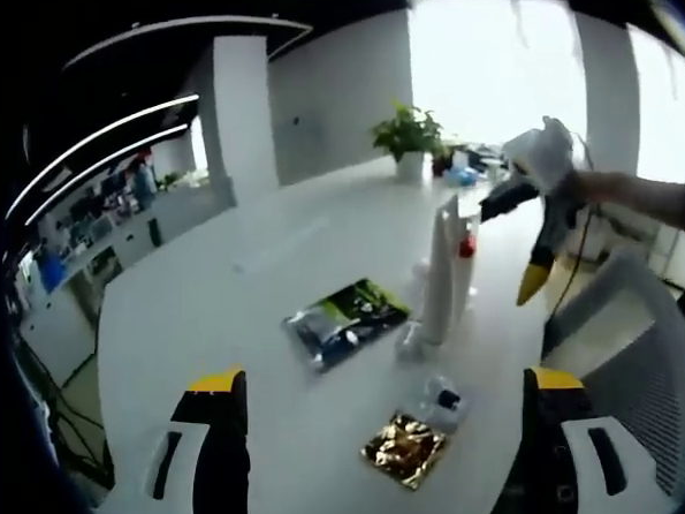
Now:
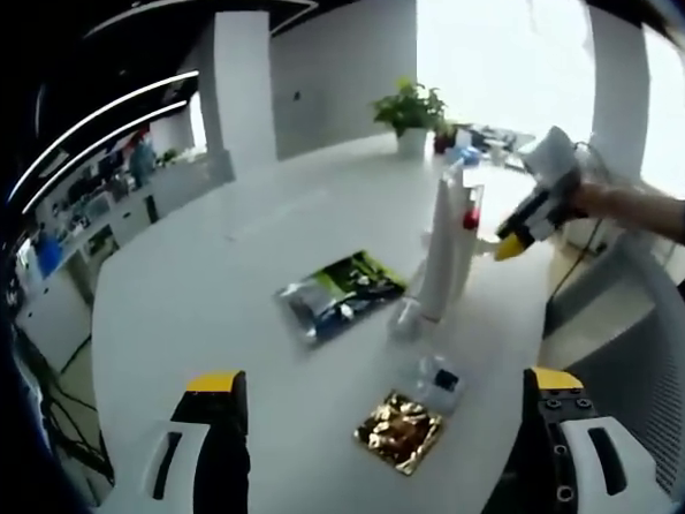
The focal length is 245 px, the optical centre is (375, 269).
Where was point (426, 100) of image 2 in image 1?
[422, 123]
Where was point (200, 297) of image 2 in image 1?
[208, 324]
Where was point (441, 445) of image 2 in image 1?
[445, 461]
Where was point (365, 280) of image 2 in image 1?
[368, 307]
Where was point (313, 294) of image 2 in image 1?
[319, 321]
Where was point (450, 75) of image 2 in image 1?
[445, 95]
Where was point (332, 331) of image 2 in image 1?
[338, 356]
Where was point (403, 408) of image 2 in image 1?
[408, 427]
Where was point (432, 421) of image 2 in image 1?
[436, 438]
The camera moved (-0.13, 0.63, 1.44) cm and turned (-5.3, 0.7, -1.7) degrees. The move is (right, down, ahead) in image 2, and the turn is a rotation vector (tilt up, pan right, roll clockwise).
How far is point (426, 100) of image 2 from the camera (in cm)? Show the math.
In image 1: (422, 123)
Lens distortion: too large to triangulate
Estimated depth ≈ 85.0 cm
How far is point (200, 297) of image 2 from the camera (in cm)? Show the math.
In image 1: (208, 324)
Lens distortion: too large to triangulate
Estimated depth ≈ 32.9 cm
